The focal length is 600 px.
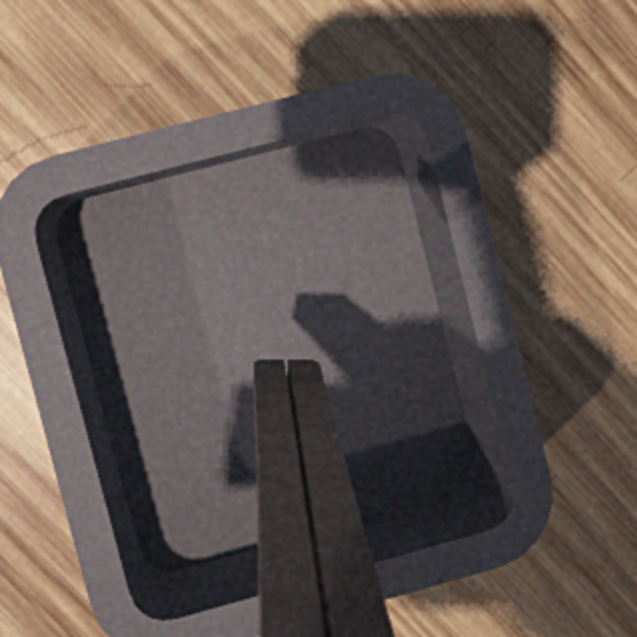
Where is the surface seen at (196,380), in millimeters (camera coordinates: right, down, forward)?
(-28, 14, 136)

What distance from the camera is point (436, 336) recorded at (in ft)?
0.478

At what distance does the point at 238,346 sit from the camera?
5.40 inches

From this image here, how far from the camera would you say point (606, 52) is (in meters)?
0.147

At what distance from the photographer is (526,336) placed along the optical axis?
0.503 ft

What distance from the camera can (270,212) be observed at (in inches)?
5.28

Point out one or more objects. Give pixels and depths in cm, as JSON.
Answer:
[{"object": "tray", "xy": [248, 284], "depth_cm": 13.6}]

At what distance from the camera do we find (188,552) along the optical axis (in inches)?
5.59

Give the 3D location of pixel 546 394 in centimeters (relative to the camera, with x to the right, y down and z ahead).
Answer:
(5.3, 1.7, 15.6)

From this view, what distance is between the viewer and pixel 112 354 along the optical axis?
132 mm

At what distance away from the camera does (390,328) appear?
5.64 inches
